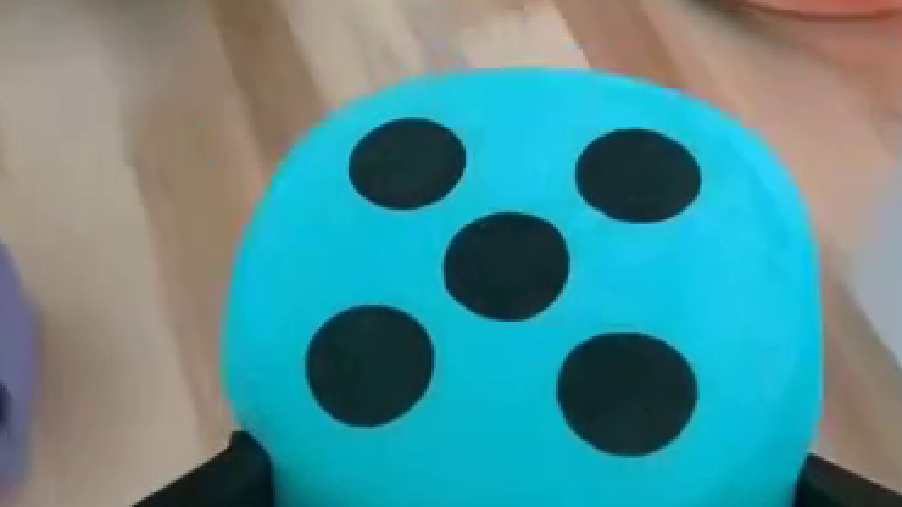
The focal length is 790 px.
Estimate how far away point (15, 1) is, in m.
0.321
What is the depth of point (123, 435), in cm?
24.5
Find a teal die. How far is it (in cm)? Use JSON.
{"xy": [525, 330], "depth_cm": 9.0}
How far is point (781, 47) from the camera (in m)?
0.316
